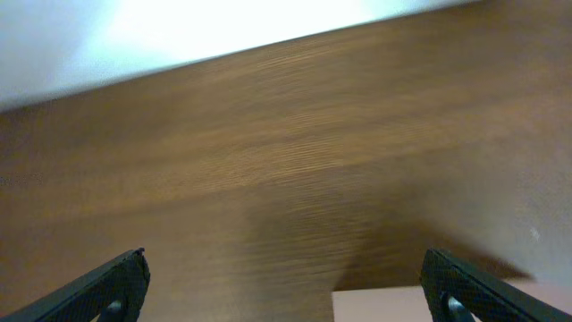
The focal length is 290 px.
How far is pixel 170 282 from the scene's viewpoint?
0.298 m

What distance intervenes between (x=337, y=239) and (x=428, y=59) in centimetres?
21.0

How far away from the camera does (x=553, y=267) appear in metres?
0.262

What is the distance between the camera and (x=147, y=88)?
0.334 metres

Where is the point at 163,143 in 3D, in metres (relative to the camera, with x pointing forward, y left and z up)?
(0.322, 0.138, 0.020)

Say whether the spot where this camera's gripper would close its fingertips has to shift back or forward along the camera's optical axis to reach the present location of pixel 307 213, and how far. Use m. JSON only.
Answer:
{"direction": "forward", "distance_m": 0.199}

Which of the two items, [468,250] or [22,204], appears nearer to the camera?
[468,250]

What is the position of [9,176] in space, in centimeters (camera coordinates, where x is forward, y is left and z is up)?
(33.6, 32.5, -1.7)

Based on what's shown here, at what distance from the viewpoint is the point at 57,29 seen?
0.255 meters

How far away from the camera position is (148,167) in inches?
12.57

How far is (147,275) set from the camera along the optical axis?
0.318 feet

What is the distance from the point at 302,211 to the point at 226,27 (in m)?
0.200

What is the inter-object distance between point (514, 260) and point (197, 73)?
1.226 feet

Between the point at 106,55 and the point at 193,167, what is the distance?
0.482 ft

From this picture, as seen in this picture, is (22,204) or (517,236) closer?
(517,236)

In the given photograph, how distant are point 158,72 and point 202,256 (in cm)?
21.5

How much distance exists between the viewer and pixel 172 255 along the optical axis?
0.302 meters

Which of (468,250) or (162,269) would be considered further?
(162,269)

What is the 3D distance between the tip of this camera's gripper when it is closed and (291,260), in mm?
204

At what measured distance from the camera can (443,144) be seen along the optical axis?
11.38 inches

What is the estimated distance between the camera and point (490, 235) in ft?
0.892

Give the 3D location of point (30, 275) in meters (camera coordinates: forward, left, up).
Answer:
(0.315, 0.281, -0.124)

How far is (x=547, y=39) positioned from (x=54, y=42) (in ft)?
1.594

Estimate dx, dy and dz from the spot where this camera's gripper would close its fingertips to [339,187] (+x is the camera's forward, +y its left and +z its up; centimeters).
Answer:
(19.9, -5.3, 0.8)

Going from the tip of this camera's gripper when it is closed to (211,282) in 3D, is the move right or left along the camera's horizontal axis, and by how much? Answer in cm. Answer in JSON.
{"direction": "left", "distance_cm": 7.6}
